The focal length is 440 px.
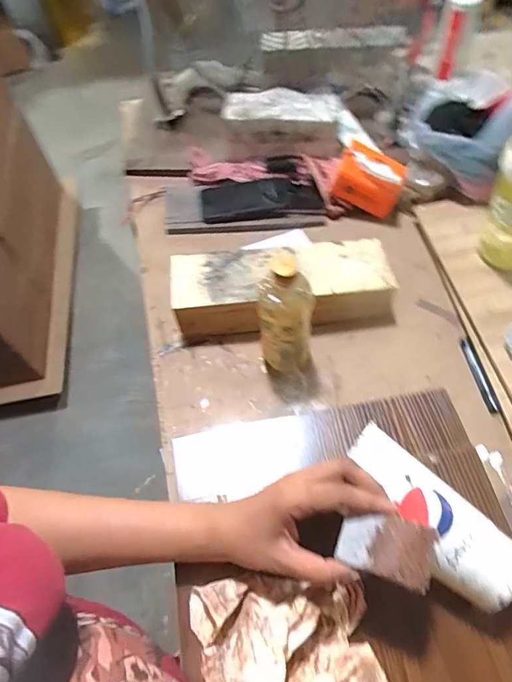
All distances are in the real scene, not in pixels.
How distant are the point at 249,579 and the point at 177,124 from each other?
102.3 centimetres

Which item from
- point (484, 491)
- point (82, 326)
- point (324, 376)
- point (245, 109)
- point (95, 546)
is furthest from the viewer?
point (82, 326)

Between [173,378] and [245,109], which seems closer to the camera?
[173,378]

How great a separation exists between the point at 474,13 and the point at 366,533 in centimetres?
118.2

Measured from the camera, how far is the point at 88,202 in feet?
8.01

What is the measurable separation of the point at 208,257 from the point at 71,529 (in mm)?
464

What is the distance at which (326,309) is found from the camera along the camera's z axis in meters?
0.69

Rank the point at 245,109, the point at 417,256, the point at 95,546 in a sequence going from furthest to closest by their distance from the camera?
the point at 245,109 → the point at 417,256 → the point at 95,546

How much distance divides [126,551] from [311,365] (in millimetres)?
392

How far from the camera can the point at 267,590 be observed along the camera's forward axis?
367 mm

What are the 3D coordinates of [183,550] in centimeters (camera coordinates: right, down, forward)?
(-5.9, 17.5, 35.6)

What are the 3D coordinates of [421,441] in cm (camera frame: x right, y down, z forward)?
(18.5, 11.3, 46.3)

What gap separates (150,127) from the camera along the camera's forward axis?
1.13 meters

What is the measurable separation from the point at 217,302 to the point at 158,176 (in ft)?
1.56

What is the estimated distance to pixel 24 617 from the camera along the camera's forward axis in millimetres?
230

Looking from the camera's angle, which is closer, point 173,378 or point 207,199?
point 173,378

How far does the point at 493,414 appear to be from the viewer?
1.975 feet

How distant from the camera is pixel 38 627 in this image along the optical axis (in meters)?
0.23

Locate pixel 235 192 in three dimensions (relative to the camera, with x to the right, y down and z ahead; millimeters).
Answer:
(-35, -293, 914)

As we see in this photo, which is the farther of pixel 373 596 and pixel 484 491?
pixel 484 491

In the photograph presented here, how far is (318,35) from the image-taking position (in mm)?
1153

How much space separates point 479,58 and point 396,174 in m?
0.57

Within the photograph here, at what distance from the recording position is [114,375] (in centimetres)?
179.6
